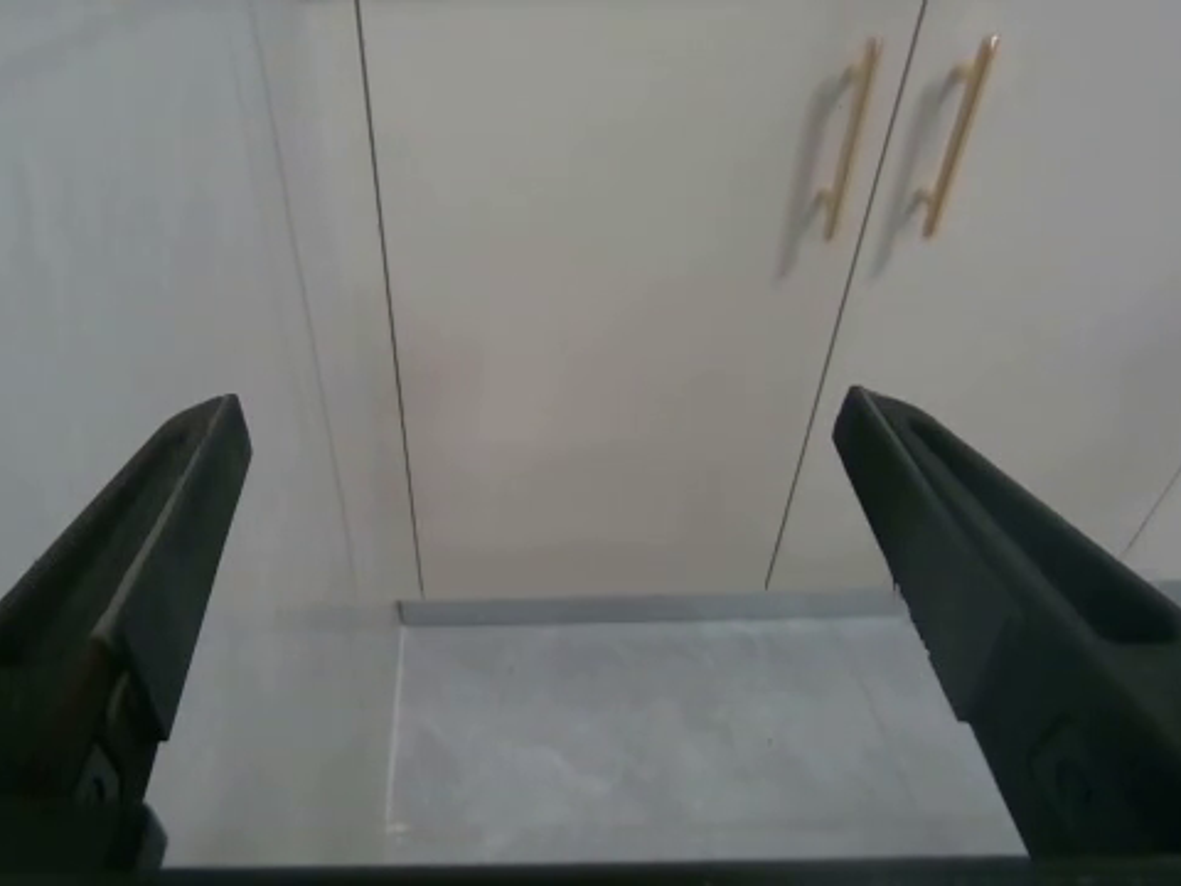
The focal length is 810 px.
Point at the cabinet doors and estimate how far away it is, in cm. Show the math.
Location: (613, 294)
Edges: (392, 297), (835, 297)
Span in the image = 835 - 392 = 443 px
Real span: about 37.7 cm
Depth = focal length * real span / span in the image = 810 * 37.7 / 443 = 68.9 cm
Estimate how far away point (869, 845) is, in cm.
80.1
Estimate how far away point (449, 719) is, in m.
0.909
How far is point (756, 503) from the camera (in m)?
0.830
